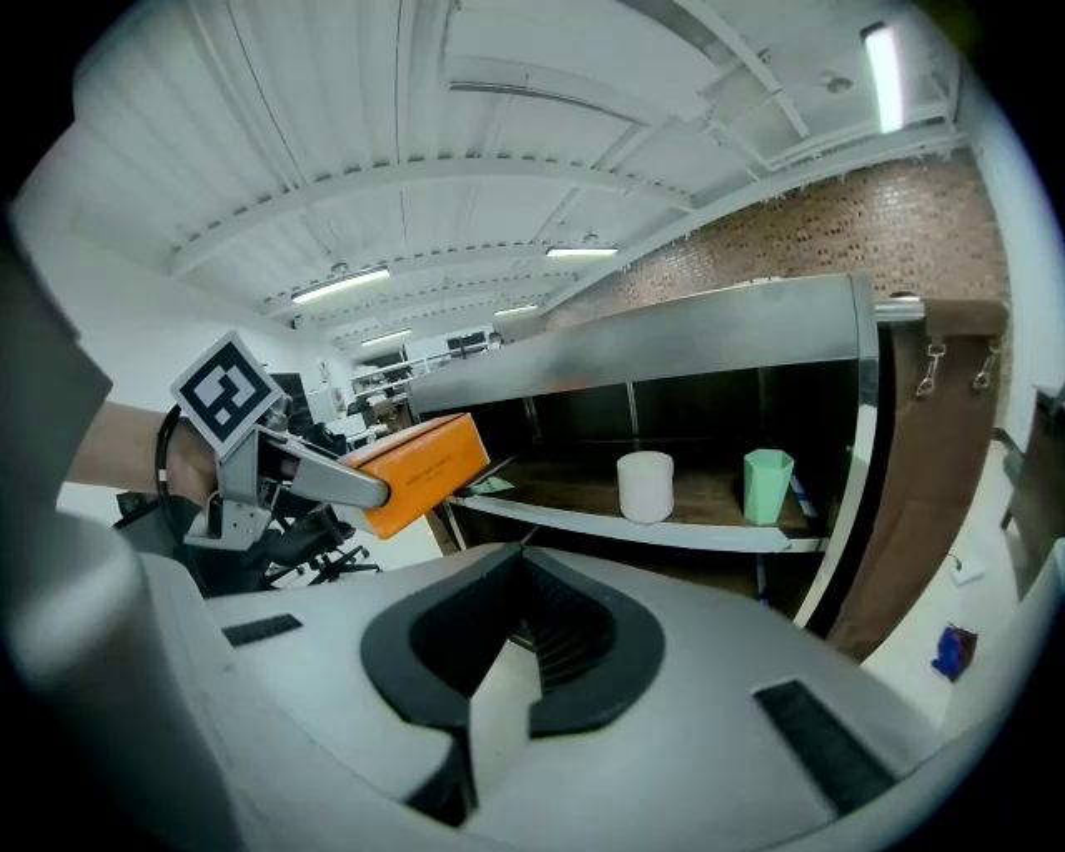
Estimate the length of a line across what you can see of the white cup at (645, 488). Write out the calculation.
Real size ≈ 8.0 cm
Endpoints: (619, 488), (673, 488)
Size in the image = 673 - 619 = 54 px
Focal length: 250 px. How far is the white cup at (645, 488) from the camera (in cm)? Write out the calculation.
Depth = focal length * real size / size in the image = 250 * 8.0 / 54 = 37.0 cm
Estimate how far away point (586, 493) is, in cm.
49.1
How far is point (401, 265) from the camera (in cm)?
280.5
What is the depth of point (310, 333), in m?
3.398
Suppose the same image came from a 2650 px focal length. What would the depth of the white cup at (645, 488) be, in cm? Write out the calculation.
Depth = focal length * real size / size in the image = 2650 * 8.0 / 54 = 392.6 cm
